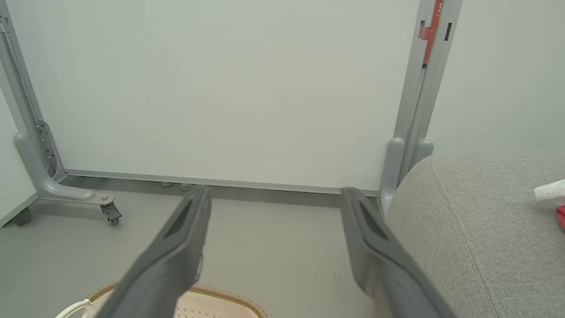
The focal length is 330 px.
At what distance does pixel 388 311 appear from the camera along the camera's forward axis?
0.07 meters

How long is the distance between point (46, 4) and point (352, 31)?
71.4cm

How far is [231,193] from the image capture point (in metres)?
0.99

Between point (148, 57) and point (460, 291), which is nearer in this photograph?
point (460, 291)

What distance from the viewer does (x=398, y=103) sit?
2.544 ft

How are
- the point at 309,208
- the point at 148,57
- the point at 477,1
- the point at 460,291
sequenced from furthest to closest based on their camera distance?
the point at 309,208 > the point at 148,57 > the point at 477,1 > the point at 460,291

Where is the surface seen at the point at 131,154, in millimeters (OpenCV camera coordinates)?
(-431, -12, 899)

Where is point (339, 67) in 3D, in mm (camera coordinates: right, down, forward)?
(129, -205, 749)

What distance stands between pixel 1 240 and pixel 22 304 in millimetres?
269

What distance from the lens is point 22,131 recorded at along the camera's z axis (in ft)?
2.49

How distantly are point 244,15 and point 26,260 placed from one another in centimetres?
77.5

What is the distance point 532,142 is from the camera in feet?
2.57

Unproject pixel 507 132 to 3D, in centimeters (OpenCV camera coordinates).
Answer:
(52.3, -6.2, 77.9)

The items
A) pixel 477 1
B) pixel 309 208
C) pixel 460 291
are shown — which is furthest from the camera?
pixel 309 208

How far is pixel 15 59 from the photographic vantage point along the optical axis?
30.12 inches

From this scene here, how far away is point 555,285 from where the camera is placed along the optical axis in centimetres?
27.5

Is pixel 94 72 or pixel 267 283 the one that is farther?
pixel 94 72

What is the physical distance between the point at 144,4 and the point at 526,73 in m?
0.85

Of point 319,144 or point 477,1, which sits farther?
point 319,144

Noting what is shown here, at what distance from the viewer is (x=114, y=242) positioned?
31.09 inches

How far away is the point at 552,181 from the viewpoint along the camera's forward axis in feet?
1.33

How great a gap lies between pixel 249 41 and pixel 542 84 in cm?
64.9

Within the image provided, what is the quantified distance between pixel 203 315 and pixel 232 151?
0.45m
